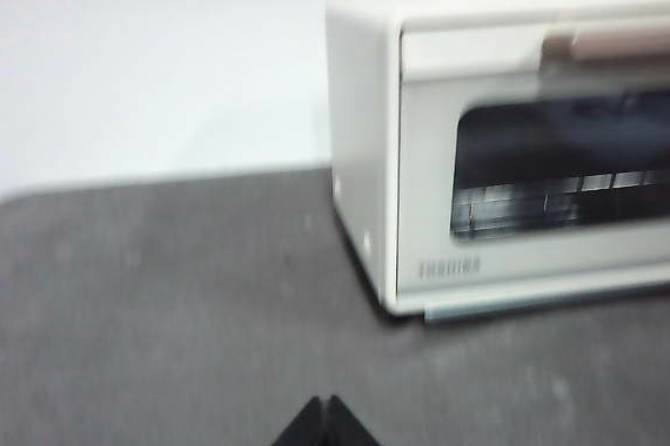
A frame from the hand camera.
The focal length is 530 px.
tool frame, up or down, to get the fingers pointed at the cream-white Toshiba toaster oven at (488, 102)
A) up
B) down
A
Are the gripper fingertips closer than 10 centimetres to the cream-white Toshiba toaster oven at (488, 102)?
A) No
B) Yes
A
